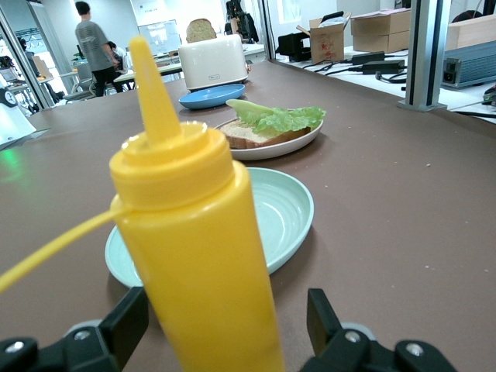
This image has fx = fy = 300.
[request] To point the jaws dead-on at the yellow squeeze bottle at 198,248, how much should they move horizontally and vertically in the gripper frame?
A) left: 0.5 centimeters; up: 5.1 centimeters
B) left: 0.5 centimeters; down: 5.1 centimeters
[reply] A
